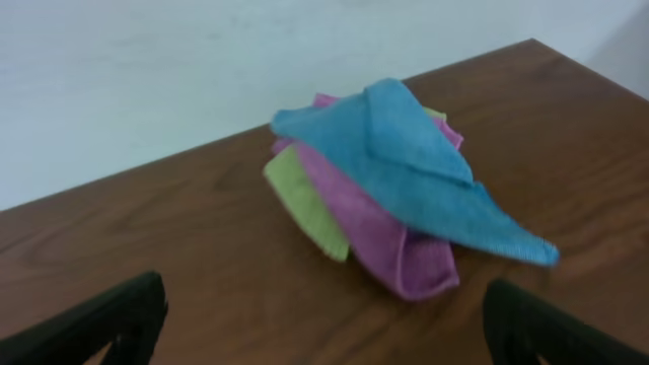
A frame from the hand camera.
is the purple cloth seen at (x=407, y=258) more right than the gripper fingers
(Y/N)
Y
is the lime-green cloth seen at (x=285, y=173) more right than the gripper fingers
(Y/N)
N
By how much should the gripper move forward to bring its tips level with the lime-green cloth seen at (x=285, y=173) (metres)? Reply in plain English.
About 0.25 m, forward only.
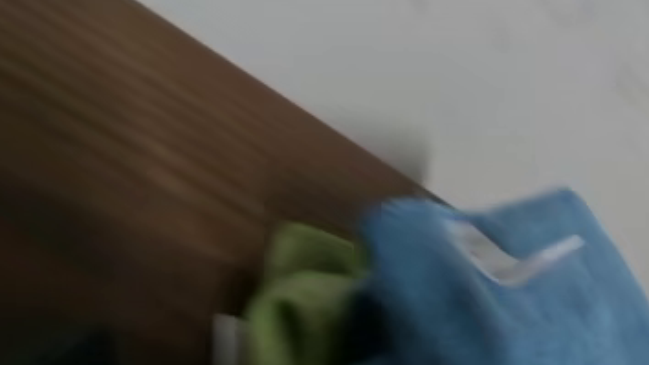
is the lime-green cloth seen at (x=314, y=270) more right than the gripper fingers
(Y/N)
N
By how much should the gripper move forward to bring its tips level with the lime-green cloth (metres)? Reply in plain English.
About 0.07 m, forward only.
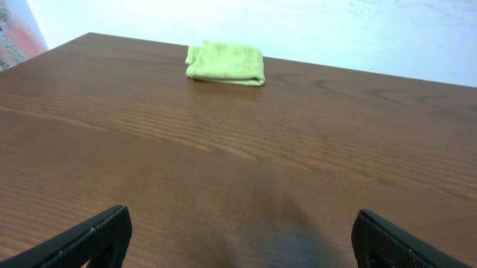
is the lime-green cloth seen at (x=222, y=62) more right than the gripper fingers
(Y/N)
N
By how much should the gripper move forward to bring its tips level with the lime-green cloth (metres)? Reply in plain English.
About 0.41 m, forward only.
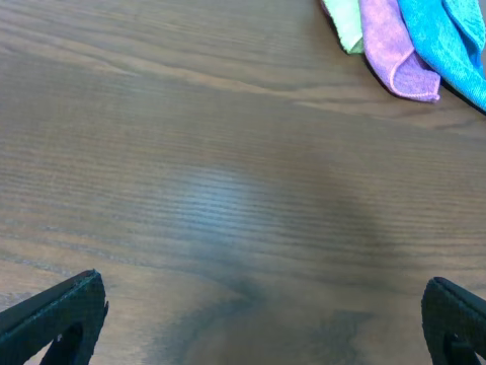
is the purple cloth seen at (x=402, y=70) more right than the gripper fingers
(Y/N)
Y
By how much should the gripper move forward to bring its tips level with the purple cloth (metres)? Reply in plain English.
About 0.28 m, forward only.
